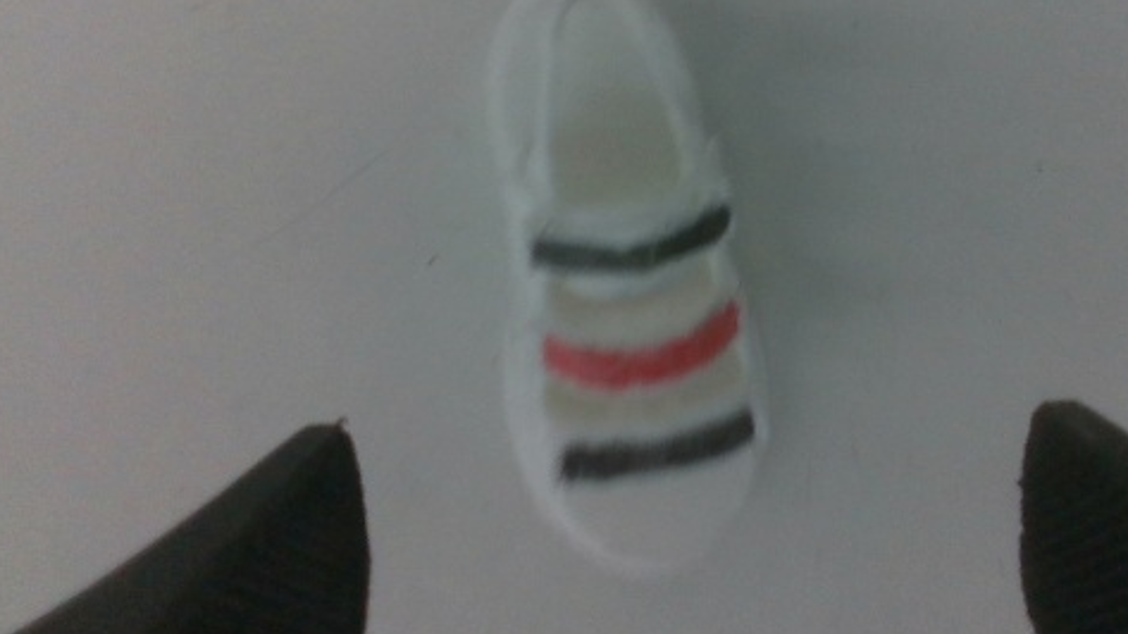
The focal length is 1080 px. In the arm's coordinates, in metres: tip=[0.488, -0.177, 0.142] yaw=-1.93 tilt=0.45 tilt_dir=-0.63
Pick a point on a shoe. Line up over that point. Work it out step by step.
Shoe: at (623, 358)
Going straight down, the gripper lands at: (621, 374)
Offset right in the image ≈ 0.001 m
Offset up in the image ≈ 0.004 m
Image right, in the arm's axes = (cos(yaw), sin(yaw)) = (cos(-1.93), sin(-1.93)) = (-0.352, -0.936)
Image up, in the arm's axes = (-sin(yaw), cos(yaw)) = (0.936, -0.352)
Move = offset right × image right + offset up × image up = 0.001 × (-0.352, -0.936) + 0.004 × (0.936, -0.352) = (0.003, -0.002) m
Goal = tip + move = (0.488, -0.177) + (0.003, -0.002) = (0.491, -0.179) m
Length of the move = √(0.003² + (-0.002)²) = 0.004 m
Lined up before the move (within 0.02 m)? 0.004 < 0.02, so yes
